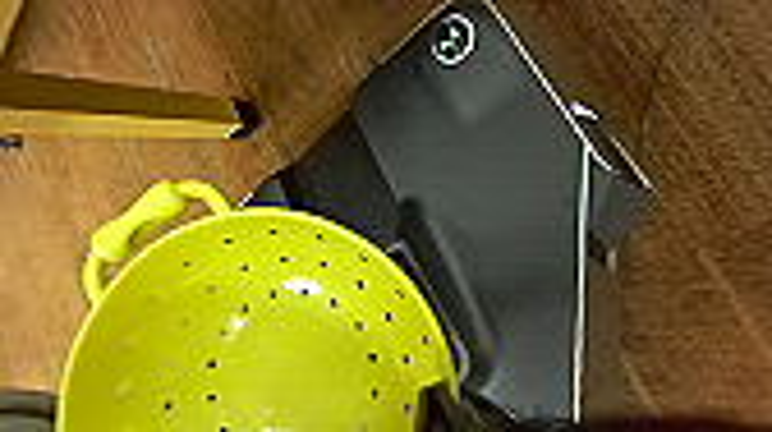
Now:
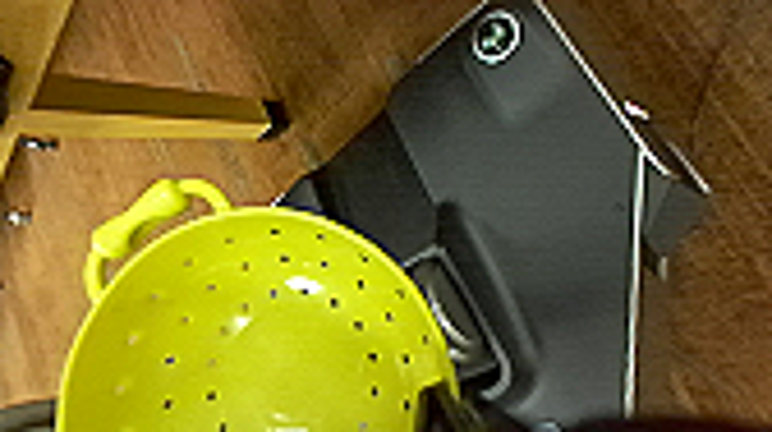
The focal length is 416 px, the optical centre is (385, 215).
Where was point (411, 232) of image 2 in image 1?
[375, 228]
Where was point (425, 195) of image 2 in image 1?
[388, 191]
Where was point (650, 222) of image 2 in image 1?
[595, 217]
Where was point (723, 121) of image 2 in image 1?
[669, 122]
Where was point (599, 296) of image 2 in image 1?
[549, 286]
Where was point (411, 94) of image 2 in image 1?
[374, 94]
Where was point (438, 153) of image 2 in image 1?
[400, 152]
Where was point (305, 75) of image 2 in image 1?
[277, 75]
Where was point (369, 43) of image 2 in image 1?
[338, 44]
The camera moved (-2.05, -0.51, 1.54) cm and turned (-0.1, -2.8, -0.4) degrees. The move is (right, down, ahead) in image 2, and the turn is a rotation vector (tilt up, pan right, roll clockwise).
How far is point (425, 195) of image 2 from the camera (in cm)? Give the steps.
Same point in image 1: (388, 191)
Lens distortion: small
Without the rotation = (388, 191) rotated by (0.1, 2.8, 0.4) degrees = (409, 190)
Disparity in x = 409 - 425 = -16 px
Pixels from centre = 409 - 385 = 24 px
Depth = (focal length * move right - pixels from centre * move ahead) / disparity = (416 * (-2.05) - 24 * 1.54) / (-16) = (-852.8 - 36.96) / (-16) = -889.76 / (-16) = 55.6 cm
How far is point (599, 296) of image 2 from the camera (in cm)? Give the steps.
Same point in image 1: (549, 286)
Lens distortion: small
Without the rotation = (549, 286) rotated by (0.1, 2.8, 0.4) degrees = (572, 288)
Disparity in x = 572 - 599 = -27 px
Pixels from centre = 572 - 385 = 187 px
Depth = (focal length * move right - pixels from centre * move ahead) / disparity = (416 * (-2.05) - 187 * 1.54) / (-27) = (-852.8 - 287.98) / (-27) = -1140.78 / (-27) = 42.3 cm
